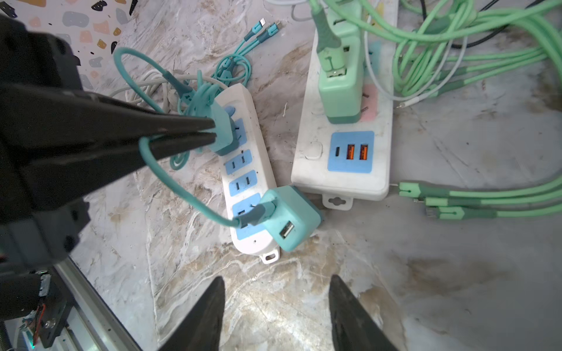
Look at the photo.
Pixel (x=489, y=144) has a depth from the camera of 0.15 m.
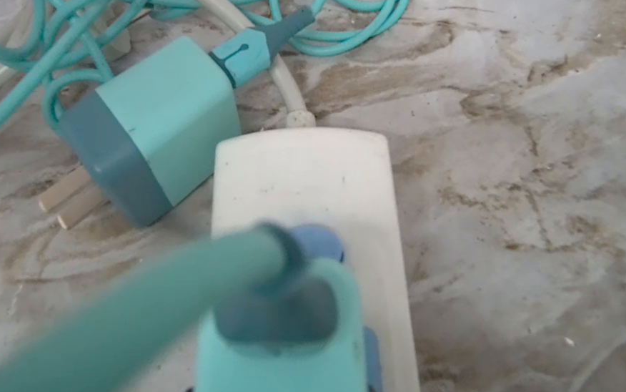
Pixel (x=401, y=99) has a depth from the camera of 0.18 m.
